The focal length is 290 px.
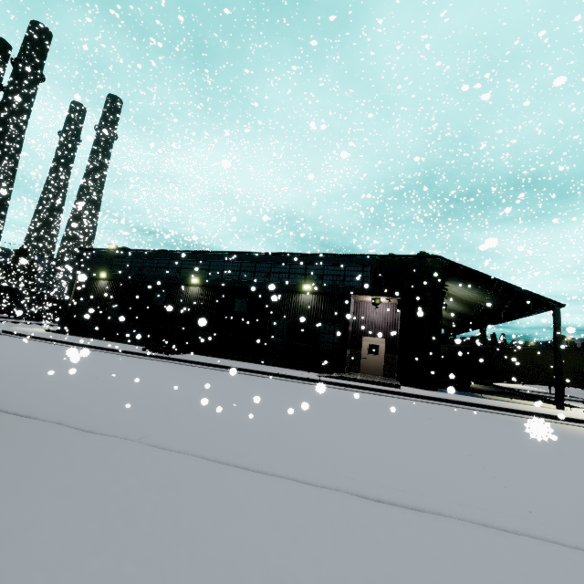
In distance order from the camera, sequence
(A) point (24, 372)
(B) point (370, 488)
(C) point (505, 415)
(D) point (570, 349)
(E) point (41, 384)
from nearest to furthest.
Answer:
(B) point (370, 488) < (E) point (41, 384) < (A) point (24, 372) < (C) point (505, 415) < (D) point (570, 349)

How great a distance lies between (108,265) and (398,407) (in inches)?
1018

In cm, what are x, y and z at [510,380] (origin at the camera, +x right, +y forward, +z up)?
(1668, 2228, -672)

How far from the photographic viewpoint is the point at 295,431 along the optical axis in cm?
657

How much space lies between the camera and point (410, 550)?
2549 millimetres

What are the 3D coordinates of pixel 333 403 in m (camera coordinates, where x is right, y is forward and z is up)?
(1.47, 10.37, -3.97)

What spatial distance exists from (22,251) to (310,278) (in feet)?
213

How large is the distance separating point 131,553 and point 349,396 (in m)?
11.3

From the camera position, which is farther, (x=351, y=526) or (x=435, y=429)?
(x=435, y=429)

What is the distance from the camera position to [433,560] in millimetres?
2451

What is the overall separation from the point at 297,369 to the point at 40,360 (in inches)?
510

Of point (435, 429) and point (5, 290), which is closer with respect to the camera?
point (435, 429)

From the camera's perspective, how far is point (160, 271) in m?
24.1

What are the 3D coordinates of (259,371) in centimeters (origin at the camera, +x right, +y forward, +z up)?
(-175, 1578, -432)

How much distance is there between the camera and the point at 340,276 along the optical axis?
769 inches

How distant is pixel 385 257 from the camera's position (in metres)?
18.7

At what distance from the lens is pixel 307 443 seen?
5.85 meters

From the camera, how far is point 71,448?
12.1 ft

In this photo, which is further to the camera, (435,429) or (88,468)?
(435,429)

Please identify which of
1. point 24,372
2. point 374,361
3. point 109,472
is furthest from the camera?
point 374,361

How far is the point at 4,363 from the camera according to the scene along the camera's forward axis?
10.3 metres

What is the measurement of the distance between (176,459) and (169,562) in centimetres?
180

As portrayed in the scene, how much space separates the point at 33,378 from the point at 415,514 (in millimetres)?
10541
